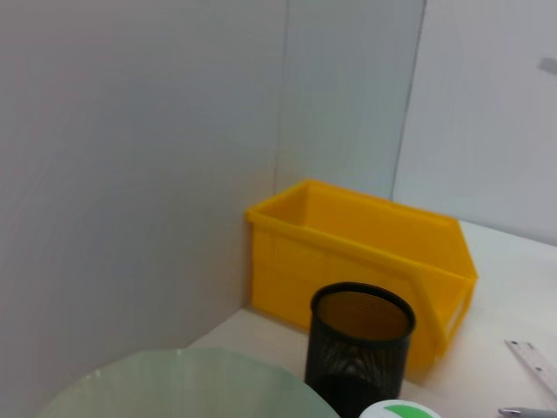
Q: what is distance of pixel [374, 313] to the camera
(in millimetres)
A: 457mm
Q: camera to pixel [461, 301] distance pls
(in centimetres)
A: 54.0cm
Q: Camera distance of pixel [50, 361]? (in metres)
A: 0.382m
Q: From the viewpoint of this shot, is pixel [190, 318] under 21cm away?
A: no
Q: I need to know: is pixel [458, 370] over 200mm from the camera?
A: yes
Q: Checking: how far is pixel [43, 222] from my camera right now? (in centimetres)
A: 34.5cm
